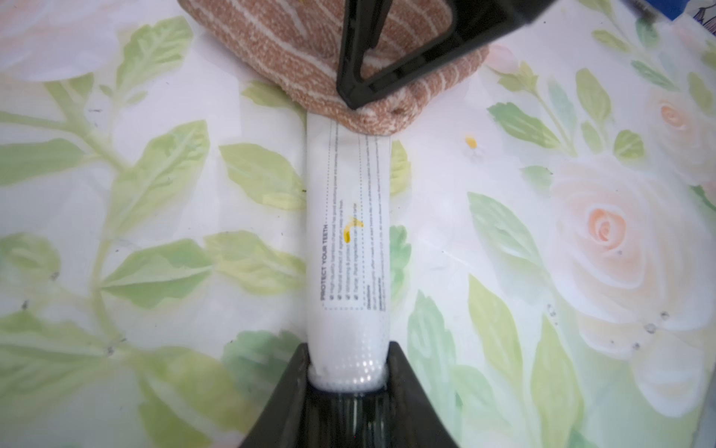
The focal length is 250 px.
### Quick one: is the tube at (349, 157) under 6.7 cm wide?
yes

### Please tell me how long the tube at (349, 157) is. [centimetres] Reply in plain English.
That's around 10.6 cm.

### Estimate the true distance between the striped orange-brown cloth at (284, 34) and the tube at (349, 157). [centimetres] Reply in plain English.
The distance is about 7.2 cm.

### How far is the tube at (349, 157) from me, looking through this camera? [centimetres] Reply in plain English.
Around 12.3 cm.

